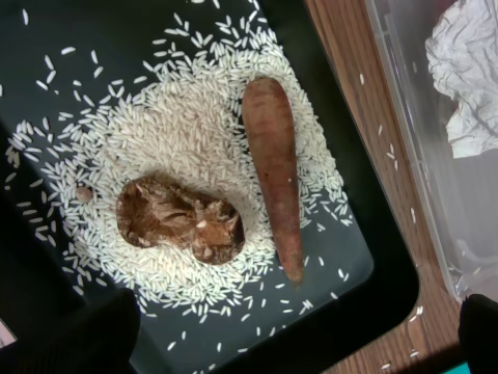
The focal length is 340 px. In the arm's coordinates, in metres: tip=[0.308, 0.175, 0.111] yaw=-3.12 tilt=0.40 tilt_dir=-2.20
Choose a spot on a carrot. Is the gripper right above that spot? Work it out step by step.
Carrot: pixel (266, 108)
Where the gripper would land: (251, 218)
Offset right in the image ≈ 0.004 m
Offset up in the image ≈ 0.063 m
Image right, in the arm's axes = (cos(yaw), sin(yaw)) = (cos(-3.12), sin(-3.12)) = (-1.000, -0.022)
Image up, in the arm's axes = (-sin(yaw), cos(yaw)) = (0.022, -1.000)
Move = offset right × image right + offset up × image up = 0.004 × (-1.000, -0.022) + 0.063 × (0.022, -1.000) = (-0.003, -0.063) m
Target = tip + move = (0.308, 0.175) + (-0.003, -0.063) = (0.305, 0.112) m
Length of the move = √((-0.003)² + (-0.063)²) = 0.063 m
Lined up (within 0.02 m)? 0.063 ≥ 0.02, so no
